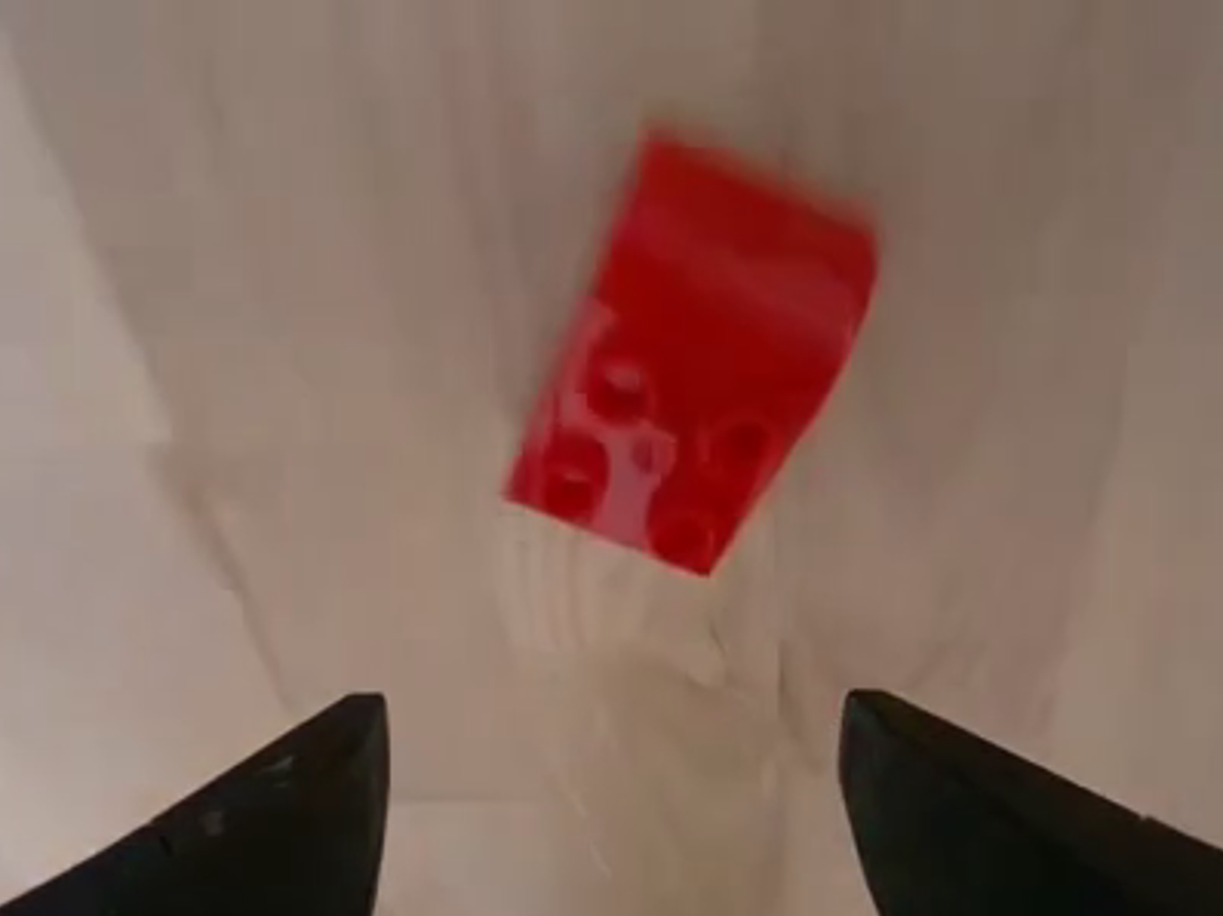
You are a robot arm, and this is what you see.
Does a 20 millimetres opening suffice to grasp the red block at (732, 290) across its width? True or false?
False.
what length is the red block at (732, 290)
49 millimetres.
